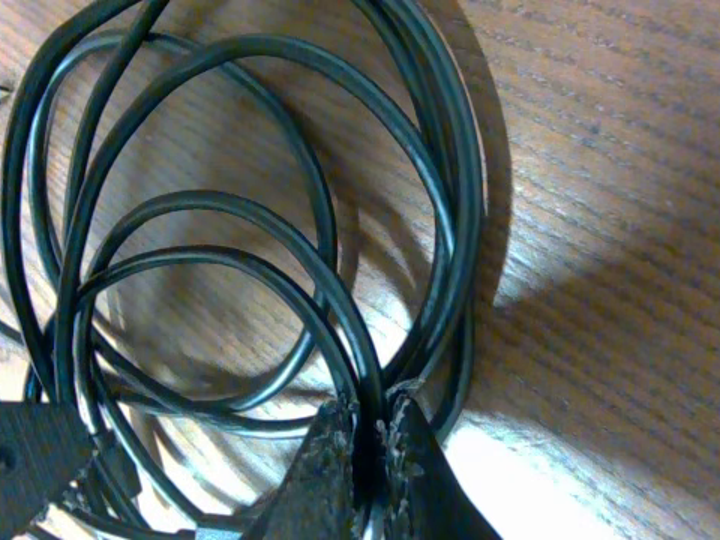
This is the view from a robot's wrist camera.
Query: Could you estimate how far the spot at (416, 356) is from the camera (cm)?
Result: I'd estimate 9.7 cm.
Query: What's the range from the camera to the spot at (144, 482) (cm)?
Result: 15.9 cm, roughly.
Query: Guess how far the spot at (104, 296) is from the lens. Measure in cm.
Result: About 16.1 cm.
Query: Estimate depth: the spot at (120, 314). Measure in cm.
Result: I'd say 15.8 cm.
Query: Estimate how far from the lens the spot at (170, 182) is. Measure in cm.
Result: About 13.8 cm from the camera.
